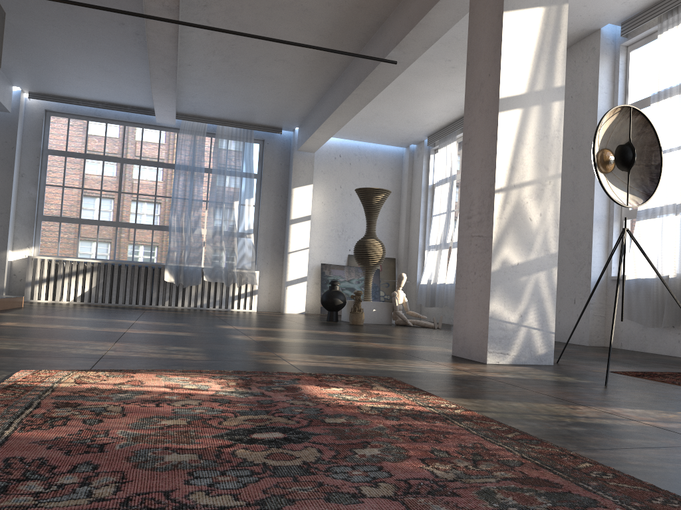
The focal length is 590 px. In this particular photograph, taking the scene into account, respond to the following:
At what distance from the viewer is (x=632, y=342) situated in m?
6.81

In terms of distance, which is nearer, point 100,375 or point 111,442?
point 111,442

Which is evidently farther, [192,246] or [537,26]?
[192,246]

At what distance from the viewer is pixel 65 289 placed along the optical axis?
11222mm

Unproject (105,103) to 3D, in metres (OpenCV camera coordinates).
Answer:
(-5.12, -3.23, 11.58)

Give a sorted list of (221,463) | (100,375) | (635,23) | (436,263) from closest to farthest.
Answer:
1. (221,463)
2. (100,375)
3. (635,23)
4. (436,263)

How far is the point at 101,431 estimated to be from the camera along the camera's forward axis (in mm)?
1703

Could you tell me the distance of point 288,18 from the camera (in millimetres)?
7575

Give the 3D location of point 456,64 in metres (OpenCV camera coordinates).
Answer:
(1.35, -3.02, 8.75)

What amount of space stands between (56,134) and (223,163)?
3.20 m

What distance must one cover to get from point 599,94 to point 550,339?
13.6ft

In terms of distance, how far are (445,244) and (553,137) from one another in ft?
22.6

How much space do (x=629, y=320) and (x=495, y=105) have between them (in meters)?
3.65

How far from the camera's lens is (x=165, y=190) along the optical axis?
39.9ft

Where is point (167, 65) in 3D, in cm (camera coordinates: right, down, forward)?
(-274, -280, 813)

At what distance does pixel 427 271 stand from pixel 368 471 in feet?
35.1

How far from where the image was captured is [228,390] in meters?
2.46

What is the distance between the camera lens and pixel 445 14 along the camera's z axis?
20.4ft

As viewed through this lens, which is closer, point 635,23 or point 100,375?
point 100,375

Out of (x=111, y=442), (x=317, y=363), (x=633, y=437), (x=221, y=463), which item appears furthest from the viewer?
(x=317, y=363)

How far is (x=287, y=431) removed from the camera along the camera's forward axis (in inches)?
72.7

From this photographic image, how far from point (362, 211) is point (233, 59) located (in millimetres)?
5244

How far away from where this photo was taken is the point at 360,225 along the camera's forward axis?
44.3ft
